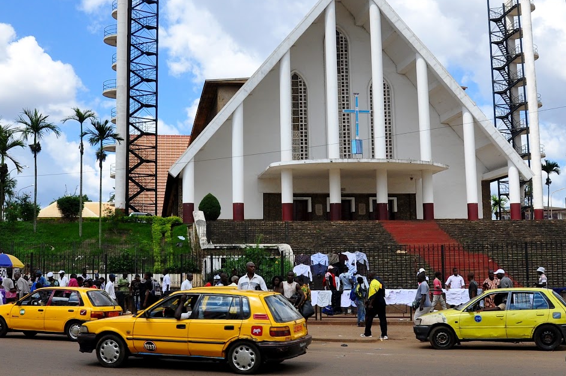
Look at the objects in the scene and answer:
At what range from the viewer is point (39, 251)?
3268cm

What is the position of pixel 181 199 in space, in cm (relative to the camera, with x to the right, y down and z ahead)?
(-569, 67, 4132)

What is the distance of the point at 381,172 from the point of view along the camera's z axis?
127ft

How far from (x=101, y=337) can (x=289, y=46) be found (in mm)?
28595

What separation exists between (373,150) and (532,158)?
1518 cm

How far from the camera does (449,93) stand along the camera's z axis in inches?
1606

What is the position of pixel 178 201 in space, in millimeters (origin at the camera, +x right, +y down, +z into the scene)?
(-6213, 778, 43838)

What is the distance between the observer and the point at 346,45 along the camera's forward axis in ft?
141

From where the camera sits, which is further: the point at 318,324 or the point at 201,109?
the point at 201,109

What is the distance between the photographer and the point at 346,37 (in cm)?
4303

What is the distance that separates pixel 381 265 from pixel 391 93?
18938mm

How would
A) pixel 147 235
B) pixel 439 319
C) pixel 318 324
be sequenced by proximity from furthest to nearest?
pixel 147 235 → pixel 318 324 → pixel 439 319

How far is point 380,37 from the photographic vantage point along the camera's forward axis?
131ft

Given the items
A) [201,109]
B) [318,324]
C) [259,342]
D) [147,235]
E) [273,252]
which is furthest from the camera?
[201,109]

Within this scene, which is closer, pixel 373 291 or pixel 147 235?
pixel 373 291

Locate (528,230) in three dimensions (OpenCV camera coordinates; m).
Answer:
(11.17, 1.93, 34.27)

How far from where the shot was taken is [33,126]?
42022mm

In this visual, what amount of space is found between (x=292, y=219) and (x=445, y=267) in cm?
1244

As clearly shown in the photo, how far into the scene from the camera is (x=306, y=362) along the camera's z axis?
12.6 metres

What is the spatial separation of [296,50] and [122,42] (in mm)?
12404

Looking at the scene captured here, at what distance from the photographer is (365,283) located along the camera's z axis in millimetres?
20533

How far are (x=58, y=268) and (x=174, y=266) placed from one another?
453 cm

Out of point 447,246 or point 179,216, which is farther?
point 179,216
